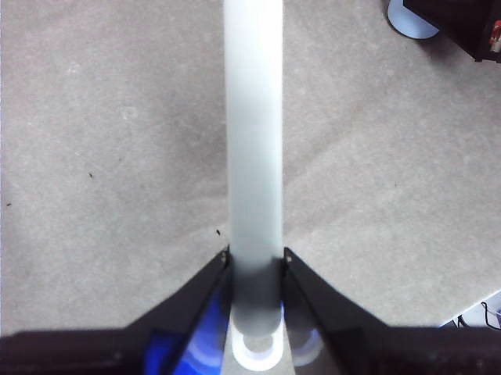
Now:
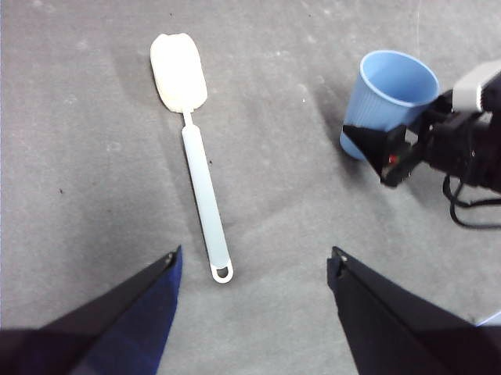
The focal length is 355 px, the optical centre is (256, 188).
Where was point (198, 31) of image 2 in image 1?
out of view
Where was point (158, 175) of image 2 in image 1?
[183, 135]
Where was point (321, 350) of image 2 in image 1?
[388, 297]
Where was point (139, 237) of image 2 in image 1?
[177, 209]
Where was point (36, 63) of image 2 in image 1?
[28, 33]
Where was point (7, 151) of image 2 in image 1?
[29, 144]
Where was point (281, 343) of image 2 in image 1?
hidden
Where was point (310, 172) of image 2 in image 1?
[358, 90]
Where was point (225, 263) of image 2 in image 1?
hidden
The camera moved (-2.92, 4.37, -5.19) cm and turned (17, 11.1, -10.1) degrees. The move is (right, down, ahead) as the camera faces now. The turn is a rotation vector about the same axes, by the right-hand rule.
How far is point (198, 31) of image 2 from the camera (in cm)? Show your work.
In image 1: out of view, so can't triangulate
Estimated depth: about 49.1 cm
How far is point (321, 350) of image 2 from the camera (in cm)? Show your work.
In image 1: (388, 297)
Lens distortion: small
With the camera's turn undone = (388, 297) rotated by (-17, -11.1, 10.1) degrees = (296, 437)
Parallax in y = 437 - 350 = 87 px
Pixels from centre = 437 - 188 = 249 px
Depth = (focal length * move down - pixels from centre * move ahead) / parallax = (355 * 4.37 - 249 * (-5.19)) / 87 = (1551.35 - (-1292.31)) / 87 = 2843.66 / 87 = 32.7 cm
